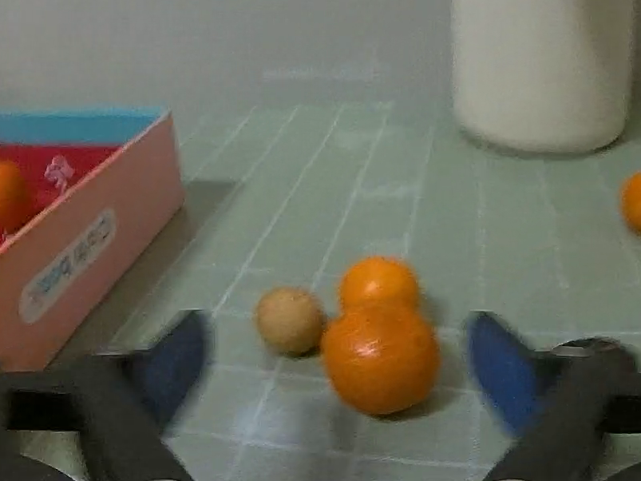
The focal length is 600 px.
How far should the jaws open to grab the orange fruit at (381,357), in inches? 1.4 in
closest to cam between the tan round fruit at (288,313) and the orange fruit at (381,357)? the orange fruit
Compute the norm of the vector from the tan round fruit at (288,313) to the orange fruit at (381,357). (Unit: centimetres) 4.8 cm
